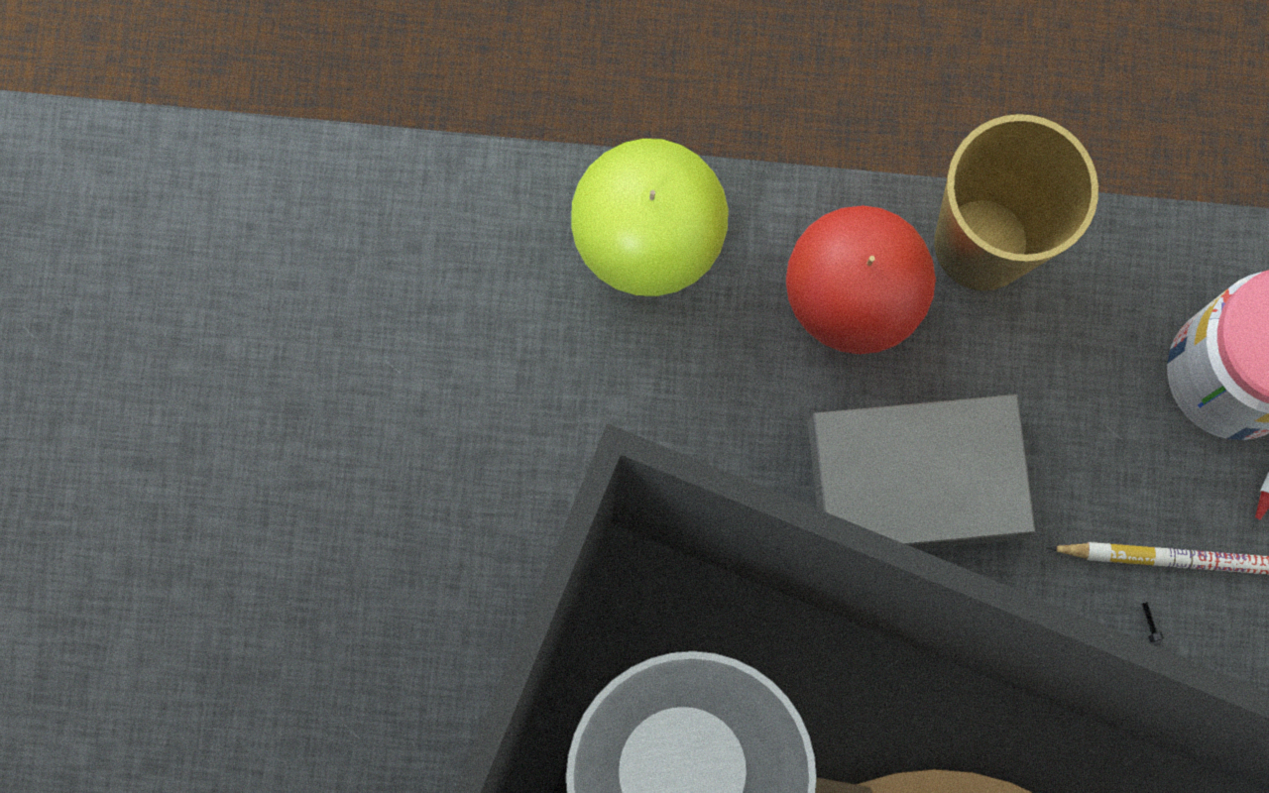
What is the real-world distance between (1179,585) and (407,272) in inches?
16.21

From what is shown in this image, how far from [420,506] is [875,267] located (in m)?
0.250

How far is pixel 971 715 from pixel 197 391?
16.15 inches

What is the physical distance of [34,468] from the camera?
109.9cm

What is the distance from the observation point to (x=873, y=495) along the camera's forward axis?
1.079 metres

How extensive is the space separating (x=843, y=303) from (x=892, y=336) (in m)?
0.032

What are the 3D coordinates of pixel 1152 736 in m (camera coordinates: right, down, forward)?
(0.244, 0.161, 1.059)

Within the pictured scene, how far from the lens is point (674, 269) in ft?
3.507

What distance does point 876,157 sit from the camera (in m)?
2.099

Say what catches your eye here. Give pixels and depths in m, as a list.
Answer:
- bolt (1151, 624): 1.095 m
- cup (1013, 200): 1.121 m

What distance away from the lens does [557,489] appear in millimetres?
1104

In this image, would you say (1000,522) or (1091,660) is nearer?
(1091,660)

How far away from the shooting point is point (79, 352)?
111.0 cm

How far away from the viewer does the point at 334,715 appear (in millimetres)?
1081

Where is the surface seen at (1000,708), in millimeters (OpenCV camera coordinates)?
(177, 151, 1087)

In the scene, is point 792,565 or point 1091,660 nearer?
point 1091,660

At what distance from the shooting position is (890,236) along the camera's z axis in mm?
1067

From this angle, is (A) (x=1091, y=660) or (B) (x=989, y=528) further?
(B) (x=989, y=528)
